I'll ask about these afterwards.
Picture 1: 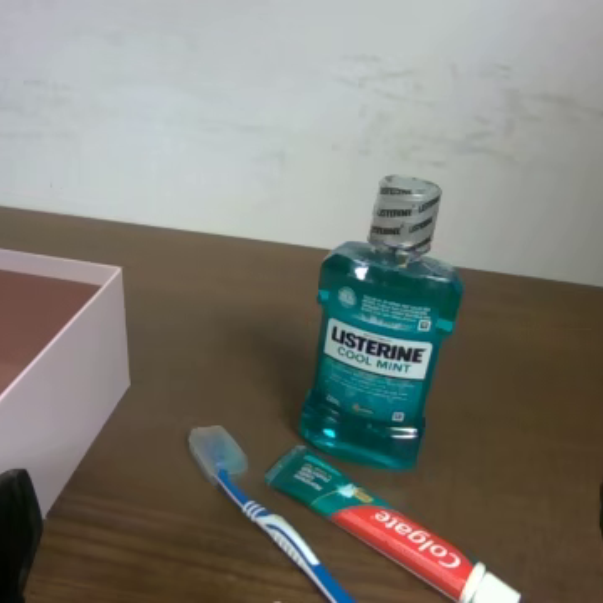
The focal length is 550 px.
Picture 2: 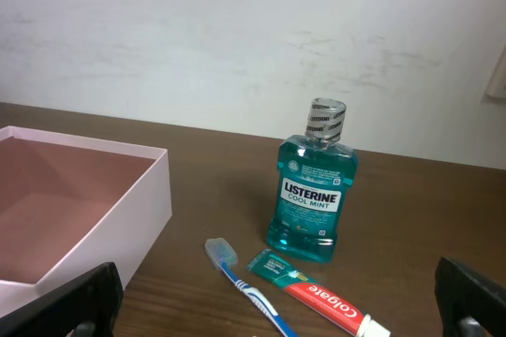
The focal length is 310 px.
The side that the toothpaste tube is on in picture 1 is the right.
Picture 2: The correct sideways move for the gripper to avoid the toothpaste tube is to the left.
